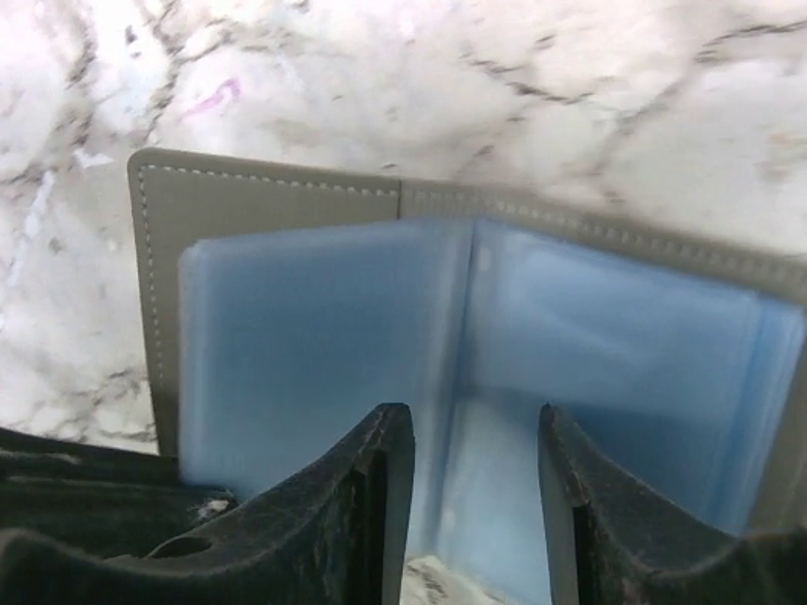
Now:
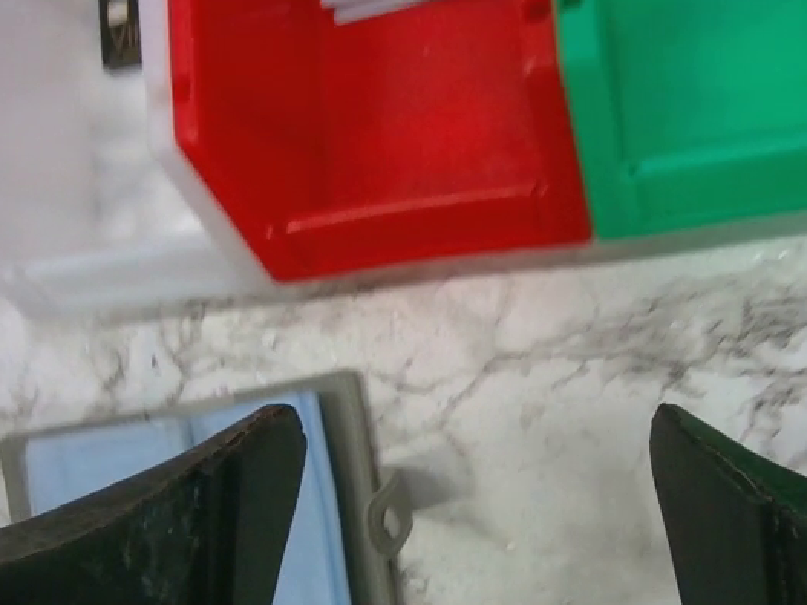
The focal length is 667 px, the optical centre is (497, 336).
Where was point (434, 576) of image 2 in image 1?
hidden
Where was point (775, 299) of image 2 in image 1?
out of view
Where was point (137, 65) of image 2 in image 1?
out of view
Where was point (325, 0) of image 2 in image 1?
out of view
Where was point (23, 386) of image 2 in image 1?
out of view
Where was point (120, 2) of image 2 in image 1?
out of view
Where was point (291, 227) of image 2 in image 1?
out of view
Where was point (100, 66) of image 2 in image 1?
out of view
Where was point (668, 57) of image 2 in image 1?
out of view
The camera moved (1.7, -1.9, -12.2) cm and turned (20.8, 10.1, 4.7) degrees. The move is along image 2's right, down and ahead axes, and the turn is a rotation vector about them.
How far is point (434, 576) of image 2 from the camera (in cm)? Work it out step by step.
Same point in image 1: hidden, so can't triangulate
Depth by eye ≈ 26.3 cm
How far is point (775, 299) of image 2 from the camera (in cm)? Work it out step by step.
Same point in image 1: out of view, so can't triangulate
Depth by eye ≈ 23.2 cm
